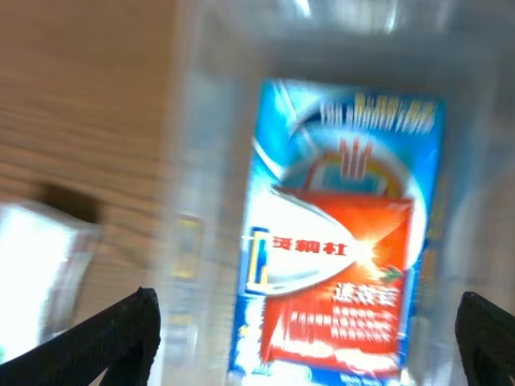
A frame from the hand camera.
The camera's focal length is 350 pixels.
The distance from the fingertips to the container at pixel [466, 52] is 20.2 cm.
